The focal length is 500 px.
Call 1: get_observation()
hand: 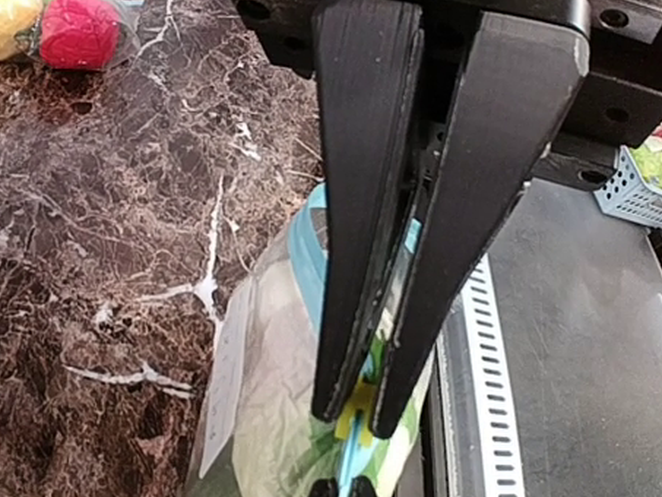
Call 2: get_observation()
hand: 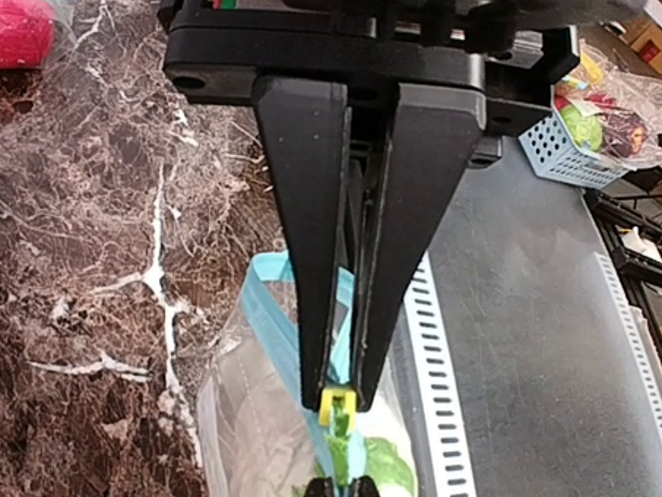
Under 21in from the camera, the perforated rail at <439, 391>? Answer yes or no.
yes

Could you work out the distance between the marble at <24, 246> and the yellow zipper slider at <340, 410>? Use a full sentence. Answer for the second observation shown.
From the marble at <24, 246> to the yellow zipper slider at <340, 410> it is 10.2in.

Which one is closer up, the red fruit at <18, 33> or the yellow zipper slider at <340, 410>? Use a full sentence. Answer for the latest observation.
Of the red fruit at <18, 33> and the yellow zipper slider at <340, 410>, the camera is closer to the yellow zipper slider.

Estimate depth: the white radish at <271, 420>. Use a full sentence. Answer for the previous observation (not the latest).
Seen from the camera, the white radish at <271, 420> lies at a depth of 4.6in.

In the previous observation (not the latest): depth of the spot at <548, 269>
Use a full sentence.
The distance between the camera and the spot at <548, 269> comes out to 18.8in.

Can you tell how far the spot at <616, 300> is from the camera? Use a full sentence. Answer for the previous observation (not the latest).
The distance from the camera to the spot at <616, 300> is 20.1in.

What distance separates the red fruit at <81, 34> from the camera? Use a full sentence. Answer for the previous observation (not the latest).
The distance between the camera and the red fruit at <81, 34> comes out to 12.7in.

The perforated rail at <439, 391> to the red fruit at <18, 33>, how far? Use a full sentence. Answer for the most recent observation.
The distance separating the perforated rail at <439, 391> and the red fruit at <18, 33> is roughly 16.8in.

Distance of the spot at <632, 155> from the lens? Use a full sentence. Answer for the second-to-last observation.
The spot at <632, 155> sits 22.8in from the camera.

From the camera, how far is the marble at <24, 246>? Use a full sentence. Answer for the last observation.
Seen from the camera, the marble at <24, 246> lies at a depth of 10.9in.

